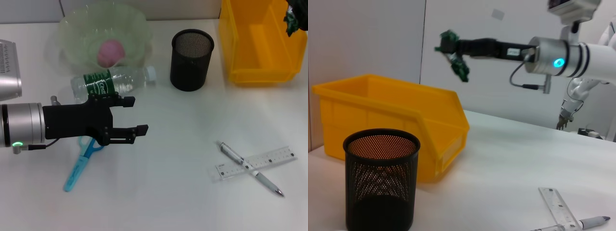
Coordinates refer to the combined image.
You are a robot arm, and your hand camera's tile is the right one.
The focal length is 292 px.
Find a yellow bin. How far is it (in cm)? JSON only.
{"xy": [395, 121], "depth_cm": 41.4}
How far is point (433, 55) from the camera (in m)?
0.820
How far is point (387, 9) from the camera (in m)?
0.627
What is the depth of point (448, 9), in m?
0.772
